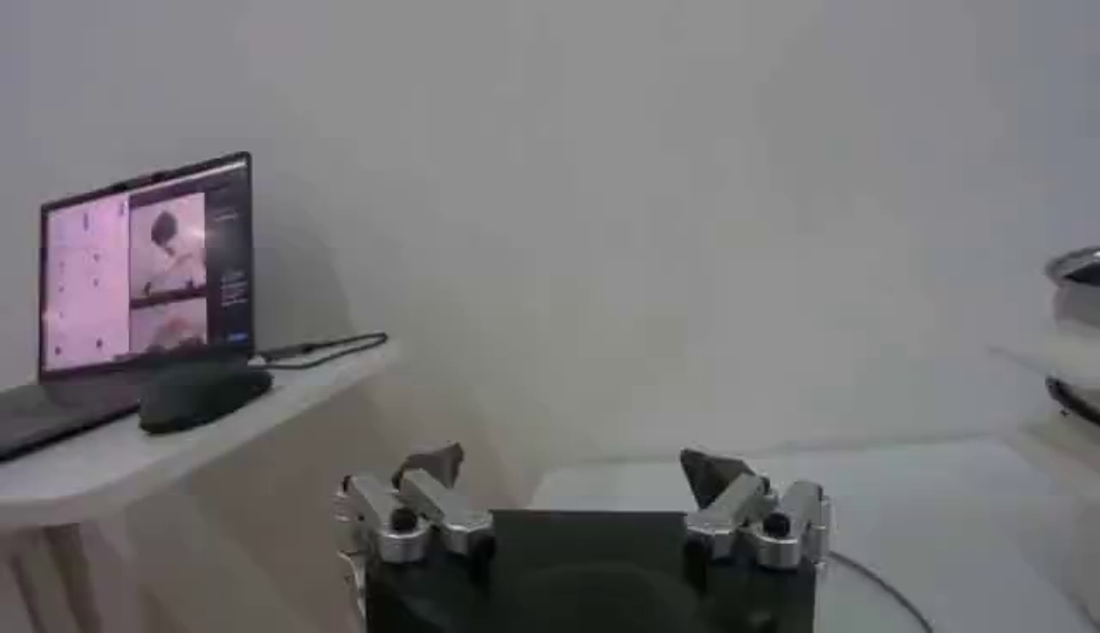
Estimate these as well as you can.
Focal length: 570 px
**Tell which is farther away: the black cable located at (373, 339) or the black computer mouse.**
the black cable

